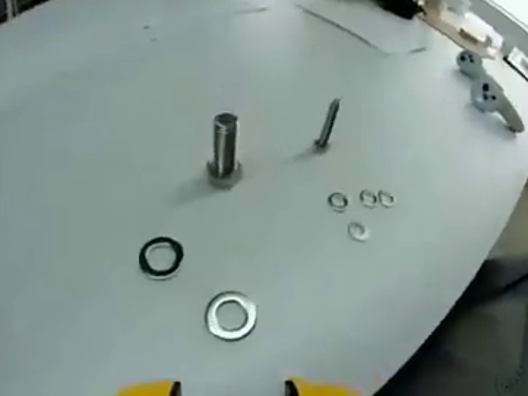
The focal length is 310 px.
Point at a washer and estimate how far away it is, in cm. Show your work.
Location: (227, 298)
Edges: (206, 315), (256, 315)
Apparent span = 256 - 206 = 50 px
True span: about 3.6 cm
Depth = focal length * true span / apparent span = 310 * 3.6 / 50 = 22.3 cm
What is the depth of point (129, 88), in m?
0.340
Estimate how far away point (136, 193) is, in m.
0.263
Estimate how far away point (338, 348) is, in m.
0.207
